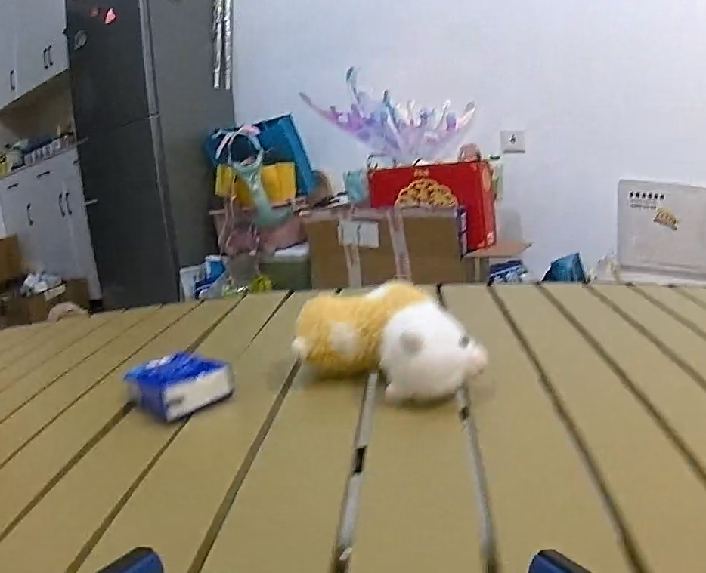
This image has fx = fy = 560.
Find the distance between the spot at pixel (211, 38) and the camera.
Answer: 2.38m
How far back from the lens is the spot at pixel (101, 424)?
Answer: 0.36m
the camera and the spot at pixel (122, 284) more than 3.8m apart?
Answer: nope
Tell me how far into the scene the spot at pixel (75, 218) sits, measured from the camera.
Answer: 2.82m
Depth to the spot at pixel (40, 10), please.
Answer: 2.61m
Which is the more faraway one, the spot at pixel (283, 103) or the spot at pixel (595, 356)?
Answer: the spot at pixel (283, 103)
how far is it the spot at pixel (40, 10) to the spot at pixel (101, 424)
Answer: 3.27m
